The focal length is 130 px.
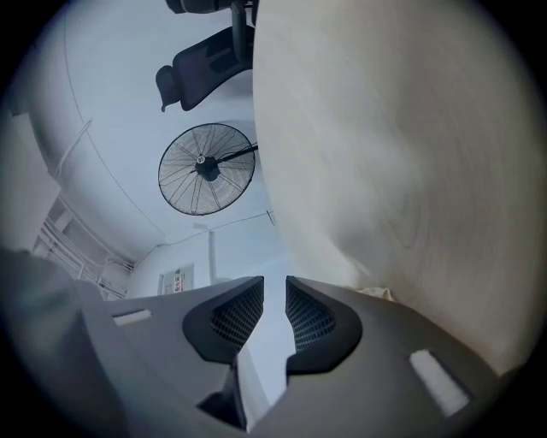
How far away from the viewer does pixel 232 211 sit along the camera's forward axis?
1.501 m

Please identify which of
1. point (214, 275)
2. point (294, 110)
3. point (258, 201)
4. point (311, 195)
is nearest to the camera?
point (294, 110)

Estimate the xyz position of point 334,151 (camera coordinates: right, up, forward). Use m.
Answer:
(0.043, 0.044, 0.084)

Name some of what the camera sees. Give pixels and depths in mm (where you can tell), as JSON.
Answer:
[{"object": "standing fan", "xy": [207, 168], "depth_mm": 849}, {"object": "office chair", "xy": [201, 56]}]

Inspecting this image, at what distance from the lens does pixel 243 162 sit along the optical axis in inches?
36.01

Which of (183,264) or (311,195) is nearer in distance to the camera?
(311,195)

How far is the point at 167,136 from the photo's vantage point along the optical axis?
0.834 meters

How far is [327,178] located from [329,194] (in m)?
0.016

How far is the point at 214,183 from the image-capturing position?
90.2 cm

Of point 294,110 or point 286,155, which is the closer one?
point 294,110

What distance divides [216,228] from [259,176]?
83.0cm

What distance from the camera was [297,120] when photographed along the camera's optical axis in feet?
0.351

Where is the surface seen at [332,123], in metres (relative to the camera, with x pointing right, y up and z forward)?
(0.038, 0.060, 0.072)

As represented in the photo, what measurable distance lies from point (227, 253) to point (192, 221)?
60.6 cm

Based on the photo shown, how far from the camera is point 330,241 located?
0.145m

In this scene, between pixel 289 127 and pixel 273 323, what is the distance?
3.968 feet

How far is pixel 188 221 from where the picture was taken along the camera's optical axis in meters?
1.381

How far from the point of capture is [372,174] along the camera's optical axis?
6.3 centimetres
